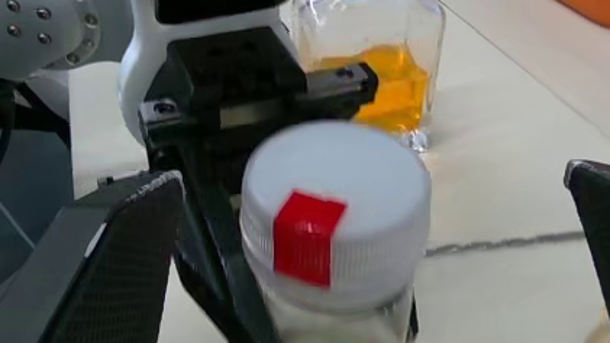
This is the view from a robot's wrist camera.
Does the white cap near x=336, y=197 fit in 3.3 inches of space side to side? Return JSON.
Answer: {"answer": true}
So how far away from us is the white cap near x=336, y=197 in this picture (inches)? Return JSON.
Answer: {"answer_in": 4.1}
